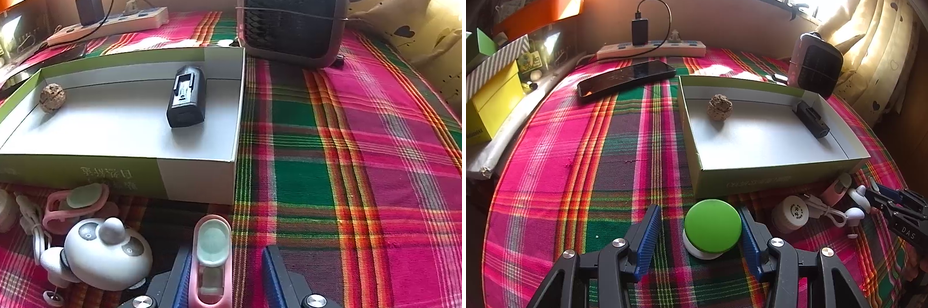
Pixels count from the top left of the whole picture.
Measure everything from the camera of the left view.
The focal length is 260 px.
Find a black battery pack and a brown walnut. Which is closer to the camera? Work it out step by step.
Black battery pack: at (186, 101), depth ≈ 17.9 cm
Brown walnut: at (52, 97), depth ≈ 20.2 cm
Comparison: 17.9 < 20.2
Closer: black battery pack
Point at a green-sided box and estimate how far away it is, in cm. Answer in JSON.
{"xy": [67, 170], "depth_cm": 13.3}
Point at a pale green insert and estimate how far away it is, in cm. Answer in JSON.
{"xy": [214, 240], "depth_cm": 10.8}
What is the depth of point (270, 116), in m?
0.20
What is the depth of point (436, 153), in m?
0.18
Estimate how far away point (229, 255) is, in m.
0.10
